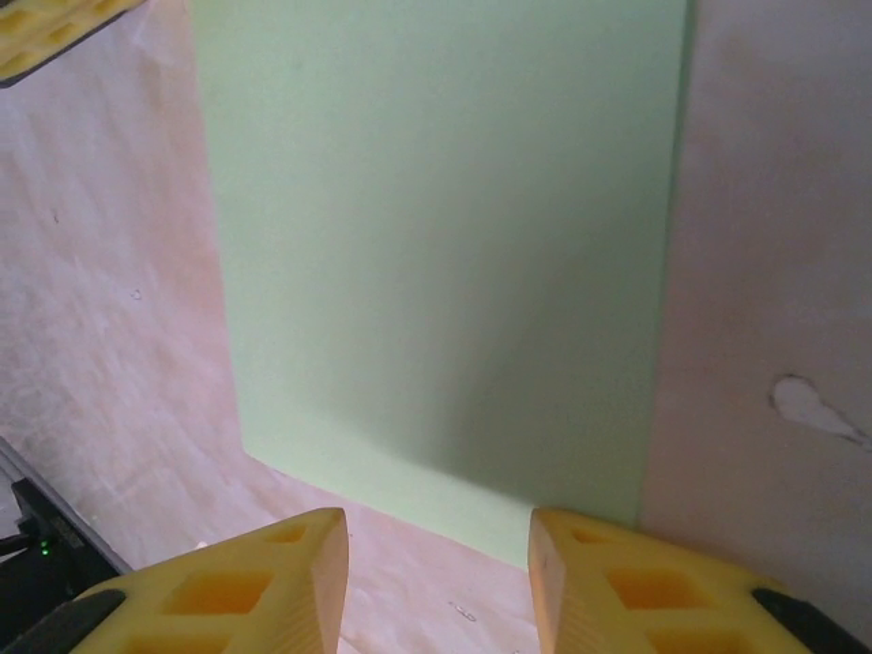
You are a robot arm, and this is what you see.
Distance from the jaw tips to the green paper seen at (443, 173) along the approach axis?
approximately 1.8 centimetres
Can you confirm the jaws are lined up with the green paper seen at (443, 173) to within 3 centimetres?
nope
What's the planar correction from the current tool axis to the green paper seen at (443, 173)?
right by 0.1 centimetres, up by 5.8 centimetres
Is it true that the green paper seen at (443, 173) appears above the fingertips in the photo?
yep
